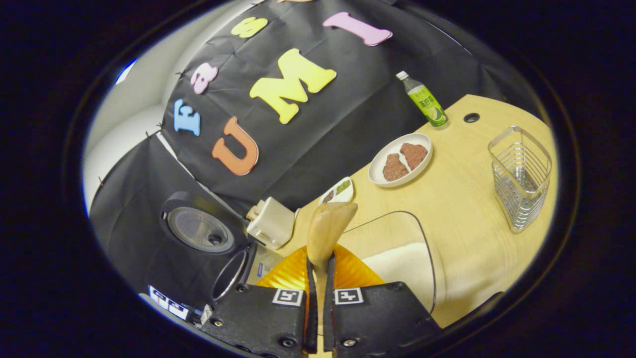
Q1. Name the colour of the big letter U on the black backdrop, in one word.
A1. Orange

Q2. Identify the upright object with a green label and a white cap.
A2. A drink bottle

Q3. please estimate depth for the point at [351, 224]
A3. 16.3 in from the camera.

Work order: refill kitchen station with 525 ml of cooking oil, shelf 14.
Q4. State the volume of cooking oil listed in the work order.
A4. The work order lists 525 ml of cooking oil.

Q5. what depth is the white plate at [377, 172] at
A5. Maybe 18.8 in.

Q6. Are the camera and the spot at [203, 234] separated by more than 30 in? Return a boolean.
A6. False

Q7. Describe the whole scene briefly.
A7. A fisheye view shows a light wooden table in front of a black cloth backdrop decorated with colourful letters. On the table are a plate with two brown patties, a green-labelled bottle, a metal wire basket and a white block-like holder. A dark gripper with two square markers is at the bottom, with a wooden utensil between its fingers.

